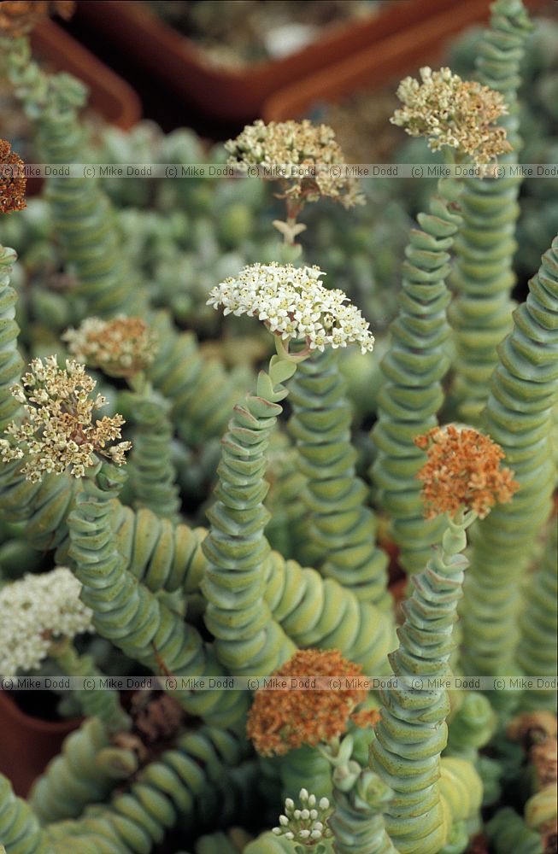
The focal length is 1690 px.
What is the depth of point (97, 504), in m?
0.401
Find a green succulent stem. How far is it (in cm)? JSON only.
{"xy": [416, 376], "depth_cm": 46.1}
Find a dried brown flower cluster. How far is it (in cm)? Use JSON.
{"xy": [296, 160], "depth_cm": 42.6}
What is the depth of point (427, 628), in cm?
39.0
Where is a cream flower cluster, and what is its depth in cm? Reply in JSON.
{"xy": [294, 306], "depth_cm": 38.6}
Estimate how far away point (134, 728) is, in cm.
50.7
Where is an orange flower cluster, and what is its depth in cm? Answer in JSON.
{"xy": [303, 705], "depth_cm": 38.8}
